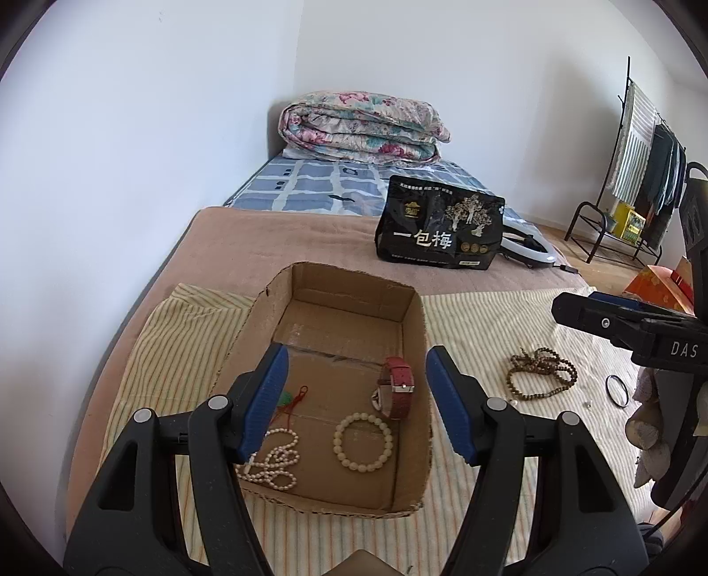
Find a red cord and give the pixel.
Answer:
[294,400]

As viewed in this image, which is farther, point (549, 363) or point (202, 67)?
point (202, 67)

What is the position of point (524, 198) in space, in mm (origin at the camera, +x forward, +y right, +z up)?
(1723, 1285, 618)

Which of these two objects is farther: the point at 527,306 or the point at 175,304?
the point at 527,306

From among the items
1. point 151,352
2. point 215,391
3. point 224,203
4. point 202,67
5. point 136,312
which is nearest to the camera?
point 215,391

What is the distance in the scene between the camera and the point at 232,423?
0.222 ft

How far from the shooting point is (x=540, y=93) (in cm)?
121.4

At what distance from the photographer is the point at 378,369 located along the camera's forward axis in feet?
0.969

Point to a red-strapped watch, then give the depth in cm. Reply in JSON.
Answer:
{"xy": [396, 385], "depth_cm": 22.4}

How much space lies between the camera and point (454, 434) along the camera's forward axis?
74 mm

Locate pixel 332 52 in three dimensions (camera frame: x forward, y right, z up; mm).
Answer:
(1142, -124, 1276)

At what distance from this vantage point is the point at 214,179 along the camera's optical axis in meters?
0.589

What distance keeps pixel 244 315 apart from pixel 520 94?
78.71 inches

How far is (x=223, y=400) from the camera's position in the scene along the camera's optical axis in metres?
0.072

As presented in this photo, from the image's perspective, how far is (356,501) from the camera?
0.580 ft

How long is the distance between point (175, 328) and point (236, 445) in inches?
12.08

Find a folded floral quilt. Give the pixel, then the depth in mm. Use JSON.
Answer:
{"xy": [362, 127], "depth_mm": 1028}

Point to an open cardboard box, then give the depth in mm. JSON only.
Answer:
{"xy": [411, 443], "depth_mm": 203}

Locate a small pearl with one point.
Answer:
(516, 402)

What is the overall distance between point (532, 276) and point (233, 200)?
76.9 centimetres

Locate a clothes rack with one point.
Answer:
(637, 176)

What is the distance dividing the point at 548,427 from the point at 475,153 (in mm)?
1867

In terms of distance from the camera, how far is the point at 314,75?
1225 mm
